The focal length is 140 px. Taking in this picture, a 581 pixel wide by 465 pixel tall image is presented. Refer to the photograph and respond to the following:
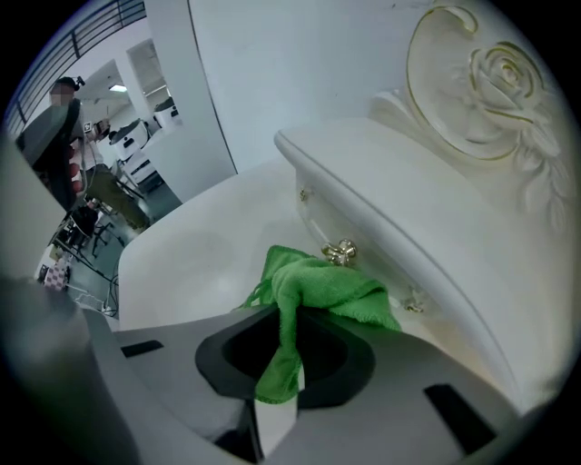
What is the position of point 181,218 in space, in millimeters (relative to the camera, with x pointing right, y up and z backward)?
(-171, 27, -178)

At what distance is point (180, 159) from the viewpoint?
80.7cm

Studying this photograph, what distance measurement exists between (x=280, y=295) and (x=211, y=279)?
0.083 meters

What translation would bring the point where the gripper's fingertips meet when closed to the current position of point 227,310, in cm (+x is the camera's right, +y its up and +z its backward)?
(-5.5, -1.8, -0.9)

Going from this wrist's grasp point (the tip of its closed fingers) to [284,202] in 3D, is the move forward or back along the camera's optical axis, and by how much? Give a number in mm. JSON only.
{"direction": "forward", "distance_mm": 73}

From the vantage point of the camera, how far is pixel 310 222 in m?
0.134

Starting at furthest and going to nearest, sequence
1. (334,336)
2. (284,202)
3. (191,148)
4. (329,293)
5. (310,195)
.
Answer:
(191,148) → (284,202) → (310,195) → (329,293) → (334,336)

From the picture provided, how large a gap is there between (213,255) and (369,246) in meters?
0.155

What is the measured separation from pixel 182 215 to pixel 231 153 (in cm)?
109.3

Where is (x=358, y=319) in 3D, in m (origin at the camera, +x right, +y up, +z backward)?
(0.042, -0.052, -0.073)

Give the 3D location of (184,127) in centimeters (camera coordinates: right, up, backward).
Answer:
(-75.4, 76.4, -66.8)

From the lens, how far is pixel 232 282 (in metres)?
0.130

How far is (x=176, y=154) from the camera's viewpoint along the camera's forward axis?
0.768m

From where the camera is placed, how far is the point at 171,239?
0.160 meters

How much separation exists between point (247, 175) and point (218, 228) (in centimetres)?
10.9

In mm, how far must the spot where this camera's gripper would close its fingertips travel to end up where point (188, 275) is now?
116

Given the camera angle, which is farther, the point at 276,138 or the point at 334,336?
the point at 276,138

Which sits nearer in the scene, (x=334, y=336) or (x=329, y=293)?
(x=334, y=336)

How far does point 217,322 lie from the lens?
0.065 metres

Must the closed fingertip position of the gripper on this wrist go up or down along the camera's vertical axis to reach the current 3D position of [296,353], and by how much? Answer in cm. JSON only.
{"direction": "down", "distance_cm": 4.3}

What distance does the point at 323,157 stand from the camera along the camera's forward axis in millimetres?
68

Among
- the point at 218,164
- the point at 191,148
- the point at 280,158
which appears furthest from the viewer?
the point at 218,164

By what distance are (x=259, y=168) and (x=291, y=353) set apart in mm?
261

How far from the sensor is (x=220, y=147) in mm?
922

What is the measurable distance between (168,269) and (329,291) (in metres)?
0.190

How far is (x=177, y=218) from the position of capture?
7.05 inches

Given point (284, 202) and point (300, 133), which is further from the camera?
point (284, 202)
